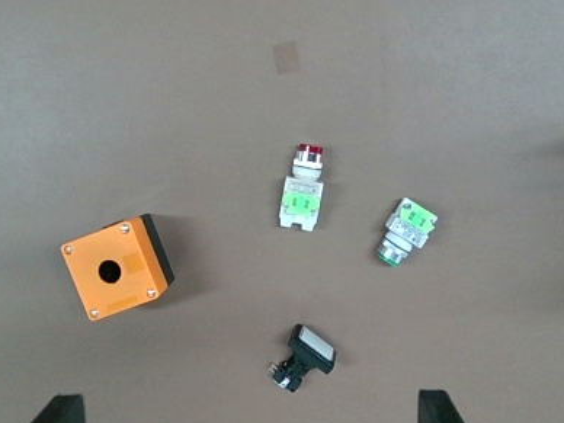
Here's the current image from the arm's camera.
I'm wondering how far the surface at (553, 364) is from the surface at (483, 189). Round it. Use a full sentence.
Answer:
The 3D distance between the surface at (483, 189) and the surface at (553, 364) comes to 0.20 m.
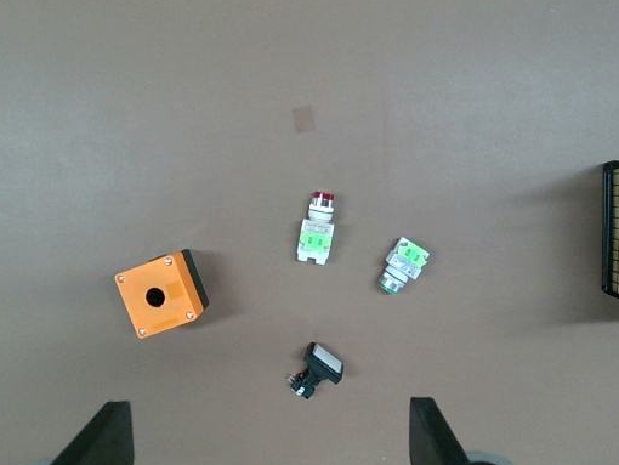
I'm wondering how far the surface at (470, 180) is from the surface at (242, 397). Round it. Use a full sentence.
Answer:
The 3D distance between the surface at (242, 397) and the surface at (470, 180) comes to 0.39 m.
